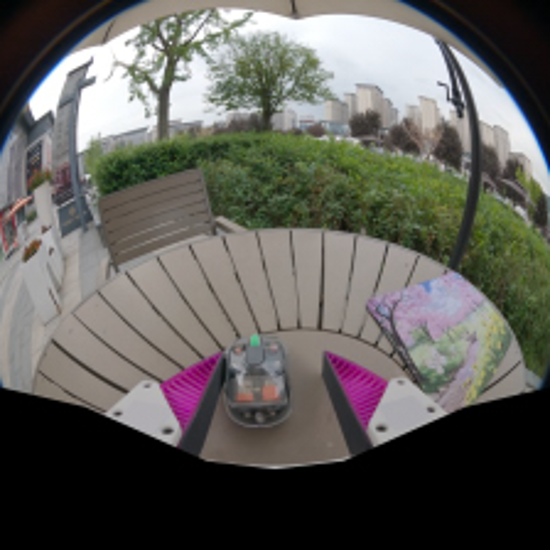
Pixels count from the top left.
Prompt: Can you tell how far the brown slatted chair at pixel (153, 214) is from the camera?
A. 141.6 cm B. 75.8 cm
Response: B

